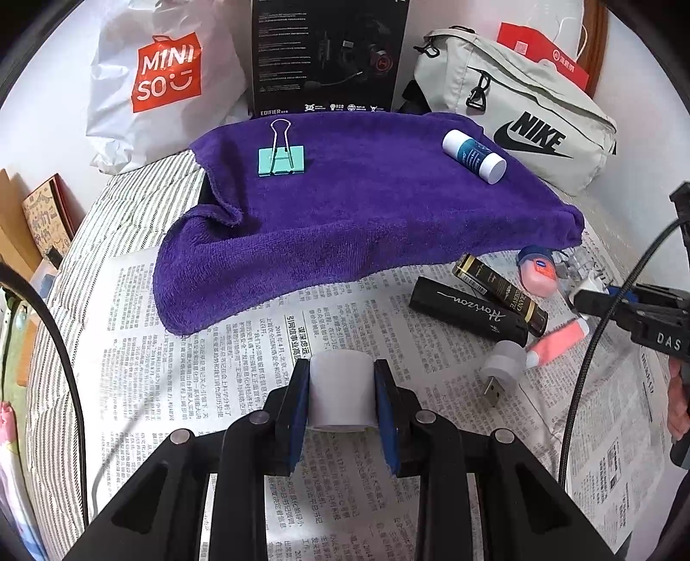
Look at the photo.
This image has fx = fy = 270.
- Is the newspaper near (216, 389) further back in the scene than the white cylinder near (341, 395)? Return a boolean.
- true
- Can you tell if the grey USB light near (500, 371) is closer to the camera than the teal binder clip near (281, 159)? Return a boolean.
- true
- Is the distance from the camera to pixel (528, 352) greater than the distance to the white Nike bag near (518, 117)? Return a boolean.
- false
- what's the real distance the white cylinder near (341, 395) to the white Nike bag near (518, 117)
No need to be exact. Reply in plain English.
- It's about 17 inches.
